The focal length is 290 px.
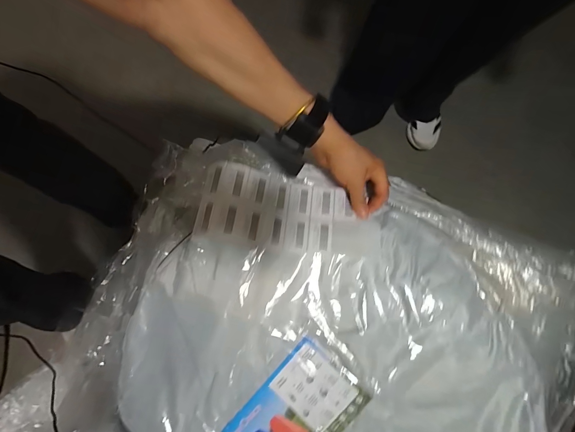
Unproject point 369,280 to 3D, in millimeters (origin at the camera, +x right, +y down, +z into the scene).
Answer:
(105, 82, 379)

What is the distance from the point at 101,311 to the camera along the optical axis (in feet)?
1.84

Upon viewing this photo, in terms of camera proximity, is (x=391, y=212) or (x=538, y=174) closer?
(x=391, y=212)

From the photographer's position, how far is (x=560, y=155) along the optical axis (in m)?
1.24

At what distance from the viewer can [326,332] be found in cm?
38.1

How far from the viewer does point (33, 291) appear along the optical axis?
23.53 inches

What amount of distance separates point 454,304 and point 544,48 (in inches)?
53.11

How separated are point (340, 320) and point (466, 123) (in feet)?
4.27

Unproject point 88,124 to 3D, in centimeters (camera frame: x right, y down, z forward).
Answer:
(-47.4, -21.7, 70.1)

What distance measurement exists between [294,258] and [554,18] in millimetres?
1346

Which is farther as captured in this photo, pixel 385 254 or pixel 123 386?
pixel 123 386

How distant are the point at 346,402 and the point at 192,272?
266mm

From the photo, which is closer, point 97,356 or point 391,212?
point 391,212

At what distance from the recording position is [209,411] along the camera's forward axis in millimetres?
396

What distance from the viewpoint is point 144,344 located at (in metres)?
0.43

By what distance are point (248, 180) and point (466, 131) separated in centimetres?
130.4

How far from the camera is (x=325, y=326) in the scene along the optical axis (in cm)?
38.2

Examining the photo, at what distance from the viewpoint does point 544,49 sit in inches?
45.29

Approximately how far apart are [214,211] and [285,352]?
20.6cm

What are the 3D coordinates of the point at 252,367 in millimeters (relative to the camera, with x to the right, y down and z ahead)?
(-46, 201, 391)

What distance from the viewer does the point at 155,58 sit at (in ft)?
3.65

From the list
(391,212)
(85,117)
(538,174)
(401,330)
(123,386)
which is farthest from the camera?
(538,174)

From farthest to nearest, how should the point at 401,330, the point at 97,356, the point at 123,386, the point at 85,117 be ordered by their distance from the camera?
the point at 85,117, the point at 97,356, the point at 123,386, the point at 401,330
